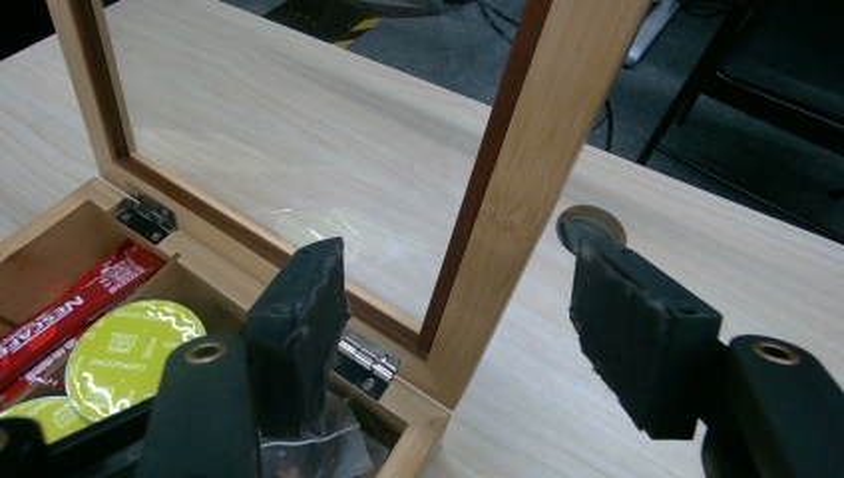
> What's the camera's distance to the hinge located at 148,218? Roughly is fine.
approx. 22 cm
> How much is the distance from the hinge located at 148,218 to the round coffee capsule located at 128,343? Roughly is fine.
approx. 7 cm
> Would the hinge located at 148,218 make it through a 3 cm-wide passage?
yes
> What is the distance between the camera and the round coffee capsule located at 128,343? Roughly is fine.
approx. 18 cm
